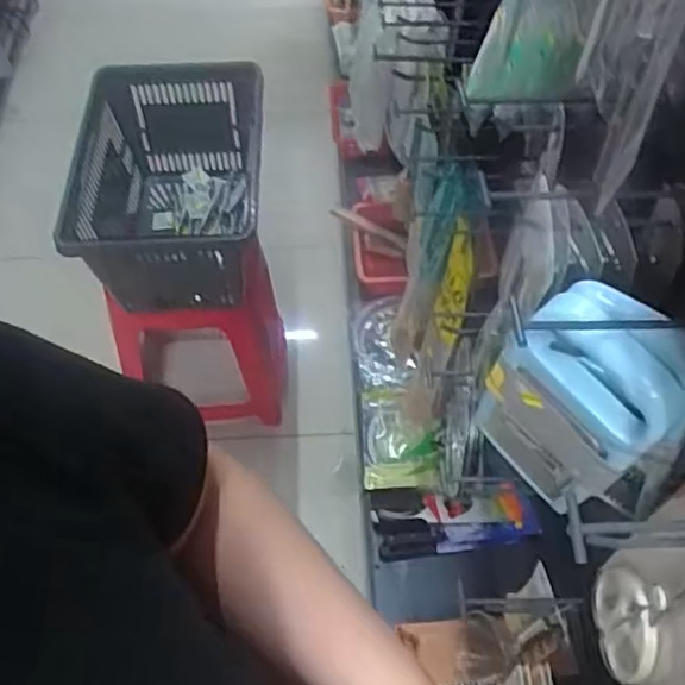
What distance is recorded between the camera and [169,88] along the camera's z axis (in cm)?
135.2

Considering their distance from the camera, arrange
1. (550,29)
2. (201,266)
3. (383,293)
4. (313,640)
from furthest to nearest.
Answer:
(383,293), (201,266), (550,29), (313,640)

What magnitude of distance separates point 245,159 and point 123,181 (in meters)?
0.26

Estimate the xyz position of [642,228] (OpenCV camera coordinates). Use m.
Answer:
(0.259, -0.098, 0.632)

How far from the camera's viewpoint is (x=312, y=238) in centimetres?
208.9

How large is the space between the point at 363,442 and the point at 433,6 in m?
0.81

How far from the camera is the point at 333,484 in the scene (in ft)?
5.41

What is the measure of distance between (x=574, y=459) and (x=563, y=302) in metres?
0.14

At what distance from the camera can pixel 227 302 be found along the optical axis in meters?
1.32

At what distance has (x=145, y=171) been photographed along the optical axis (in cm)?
146.0

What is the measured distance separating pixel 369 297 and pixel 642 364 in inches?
48.78

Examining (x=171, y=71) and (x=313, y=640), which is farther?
(x=171, y=71)

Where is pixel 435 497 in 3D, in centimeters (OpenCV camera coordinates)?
(18.3, 30.4, 143.6)

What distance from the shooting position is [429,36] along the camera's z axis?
47.23 inches

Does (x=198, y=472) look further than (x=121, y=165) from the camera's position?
No

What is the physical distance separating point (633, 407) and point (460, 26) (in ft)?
2.81

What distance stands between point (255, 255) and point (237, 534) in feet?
2.73

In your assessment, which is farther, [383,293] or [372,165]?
[372,165]

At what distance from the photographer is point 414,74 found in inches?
44.56

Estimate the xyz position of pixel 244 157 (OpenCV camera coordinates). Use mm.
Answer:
(-191, -359, 1422)

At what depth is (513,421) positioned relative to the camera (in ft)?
2.10

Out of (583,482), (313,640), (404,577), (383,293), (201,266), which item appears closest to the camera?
(313,640)

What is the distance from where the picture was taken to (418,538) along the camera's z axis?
4.601 ft
